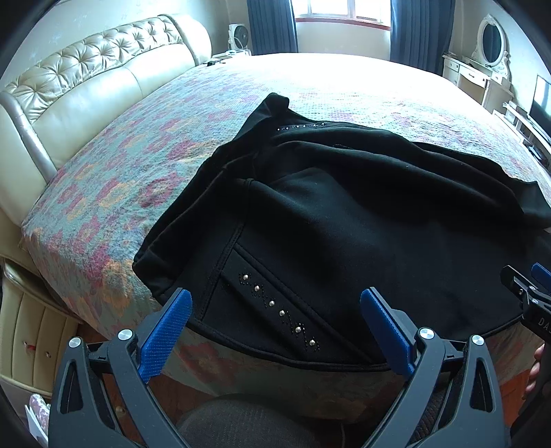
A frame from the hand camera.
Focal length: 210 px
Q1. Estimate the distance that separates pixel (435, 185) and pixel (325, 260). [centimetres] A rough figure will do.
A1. 16 centimetres

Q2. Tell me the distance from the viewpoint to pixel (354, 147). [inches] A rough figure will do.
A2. 9 inches

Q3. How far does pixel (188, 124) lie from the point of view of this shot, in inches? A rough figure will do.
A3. 16 inches

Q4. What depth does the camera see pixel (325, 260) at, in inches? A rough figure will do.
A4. 7 inches

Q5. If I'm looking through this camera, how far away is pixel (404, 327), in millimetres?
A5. 71 millimetres

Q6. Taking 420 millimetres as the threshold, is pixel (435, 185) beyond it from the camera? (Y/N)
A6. N

